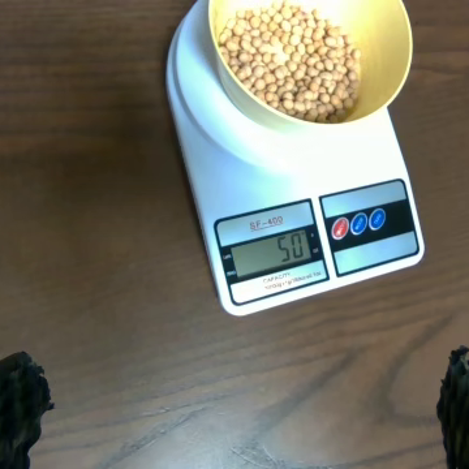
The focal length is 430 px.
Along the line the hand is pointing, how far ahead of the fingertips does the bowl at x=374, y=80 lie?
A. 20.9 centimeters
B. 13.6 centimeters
A
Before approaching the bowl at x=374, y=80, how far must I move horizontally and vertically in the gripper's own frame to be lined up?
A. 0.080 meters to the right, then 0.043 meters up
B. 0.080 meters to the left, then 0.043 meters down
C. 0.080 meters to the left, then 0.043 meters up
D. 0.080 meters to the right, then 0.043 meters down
A
